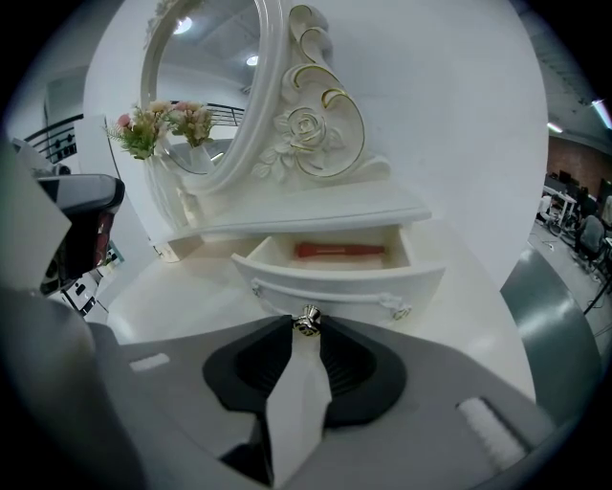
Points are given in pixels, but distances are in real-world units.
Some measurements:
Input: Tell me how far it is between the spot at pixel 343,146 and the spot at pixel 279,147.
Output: 0.11 m
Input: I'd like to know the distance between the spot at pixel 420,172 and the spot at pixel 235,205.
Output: 0.39 m
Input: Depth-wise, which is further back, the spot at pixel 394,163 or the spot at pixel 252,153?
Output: the spot at pixel 252,153
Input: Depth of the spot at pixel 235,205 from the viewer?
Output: 0.33 m
